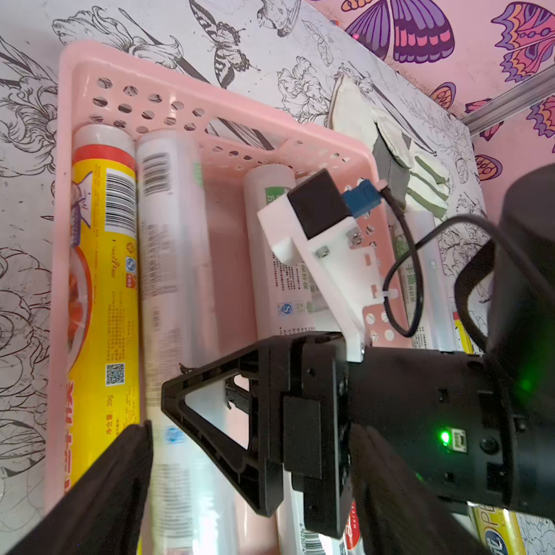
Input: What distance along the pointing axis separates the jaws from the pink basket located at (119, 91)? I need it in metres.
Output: 0.155
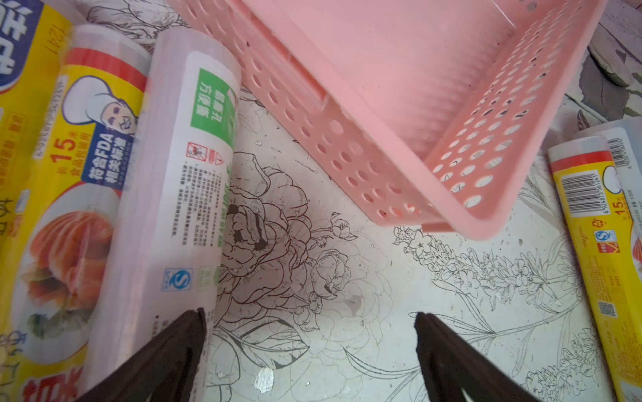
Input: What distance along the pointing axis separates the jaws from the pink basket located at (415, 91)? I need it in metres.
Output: 0.162
